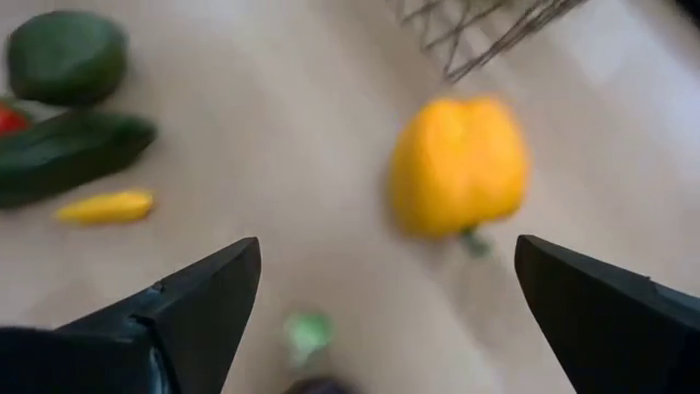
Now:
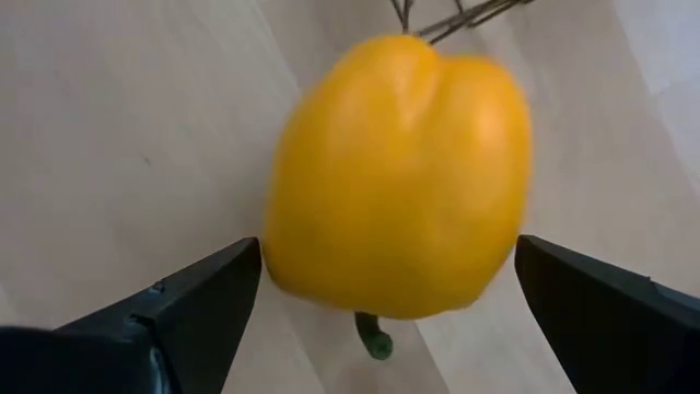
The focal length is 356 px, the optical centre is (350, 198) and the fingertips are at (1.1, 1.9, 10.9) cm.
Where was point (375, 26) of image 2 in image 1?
[433, 88]
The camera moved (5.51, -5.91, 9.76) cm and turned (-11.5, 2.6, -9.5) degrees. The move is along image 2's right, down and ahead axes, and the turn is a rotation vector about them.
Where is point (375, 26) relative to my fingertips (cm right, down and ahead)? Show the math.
In image 1: (433, 88)
Lens distortion: small
Corrected for the turn = (433, 88) rotated by (11.5, -2.6, 9.5) degrees = (447, 21)
Parallax in x = 447 − 375 = 72 px
Pixels from centre = 447 − 350 = 97 px
Depth = (focal length × move right − pixels from centre × move ahead) ÷ parallax = (356 × 5.51 − 97 × 9.76) ÷ 72 = (1961.56 − 946.72) ÷ 72 = 1014.84 ÷ 72 = 14.1 cm
Right of the camera = (x − centre x) × depth ÷ focal length = (375 − 350) × 14.1 ÷ 356 = 1.0 cm
Down from the camera = (y − centre y) × depth ÷ focal length = (26 − 198) × 14.1 ÷ 356 = -6.8 cm
From the fingertips = (right, down, depth) − fingertips = (1.0, -6.8, 14.1) − (1.1, 1.9, 10.9) = (-0.1, -8.7, 3.2) cm
If I closed now, would that point be between the fingertips? no
